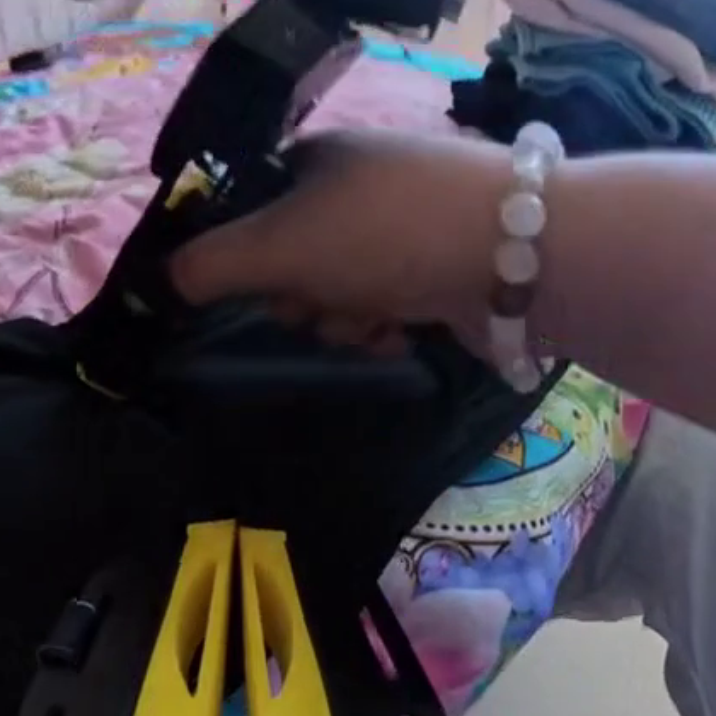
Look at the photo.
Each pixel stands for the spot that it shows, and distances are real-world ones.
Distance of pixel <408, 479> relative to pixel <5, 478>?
around 143 mm
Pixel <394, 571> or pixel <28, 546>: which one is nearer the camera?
pixel <28, 546>
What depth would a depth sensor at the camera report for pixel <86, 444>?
around 150 mm
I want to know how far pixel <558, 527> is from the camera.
around 187 mm
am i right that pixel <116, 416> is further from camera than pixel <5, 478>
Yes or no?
yes
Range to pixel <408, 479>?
around 169 mm
